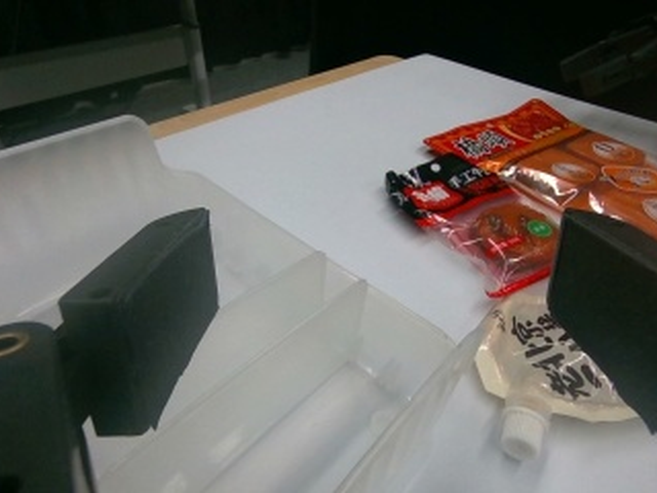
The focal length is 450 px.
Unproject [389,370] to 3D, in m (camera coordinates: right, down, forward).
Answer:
(0.032, 0.065, 0.231)

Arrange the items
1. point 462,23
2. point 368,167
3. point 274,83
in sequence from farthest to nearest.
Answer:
point 274,83, point 462,23, point 368,167

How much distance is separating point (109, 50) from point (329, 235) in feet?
5.234

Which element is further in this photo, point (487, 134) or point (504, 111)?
point (504, 111)

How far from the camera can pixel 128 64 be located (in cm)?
163.8

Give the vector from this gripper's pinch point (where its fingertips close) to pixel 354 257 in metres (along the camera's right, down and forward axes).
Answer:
(0.007, 0.013, 0.206)

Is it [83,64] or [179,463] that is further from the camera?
[83,64]

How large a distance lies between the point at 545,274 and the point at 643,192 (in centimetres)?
14.0

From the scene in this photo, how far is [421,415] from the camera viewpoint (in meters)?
0.153

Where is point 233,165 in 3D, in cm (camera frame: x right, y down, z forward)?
(-8.5, -7.3, 40.7)

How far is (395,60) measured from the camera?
686 millimetres

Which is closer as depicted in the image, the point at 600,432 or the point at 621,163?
the point at 600,432

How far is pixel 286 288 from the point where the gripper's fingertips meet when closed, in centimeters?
11.3

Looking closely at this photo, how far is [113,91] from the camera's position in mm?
2057

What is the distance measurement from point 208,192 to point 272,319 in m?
0.111

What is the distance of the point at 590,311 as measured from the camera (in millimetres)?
87

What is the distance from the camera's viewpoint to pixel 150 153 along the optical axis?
28.3 cm

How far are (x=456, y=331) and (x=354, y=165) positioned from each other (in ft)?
0.660

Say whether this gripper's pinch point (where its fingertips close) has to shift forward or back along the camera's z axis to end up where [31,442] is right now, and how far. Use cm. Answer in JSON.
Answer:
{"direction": "back", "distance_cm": 5.7}

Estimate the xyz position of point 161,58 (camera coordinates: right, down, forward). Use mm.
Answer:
(-626, -706, 1706)

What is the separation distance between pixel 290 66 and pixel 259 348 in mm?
2490

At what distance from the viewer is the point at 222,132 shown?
1.497 ft

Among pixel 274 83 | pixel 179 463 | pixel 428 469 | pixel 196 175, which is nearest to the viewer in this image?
pixel 179 463

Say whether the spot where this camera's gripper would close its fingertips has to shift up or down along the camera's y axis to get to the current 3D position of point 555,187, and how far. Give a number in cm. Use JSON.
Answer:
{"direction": "up", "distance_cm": 4.3}

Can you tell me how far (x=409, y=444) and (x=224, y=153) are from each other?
32.8 cm

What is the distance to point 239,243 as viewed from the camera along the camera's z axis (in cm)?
28.3

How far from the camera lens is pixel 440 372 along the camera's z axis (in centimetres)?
14.0
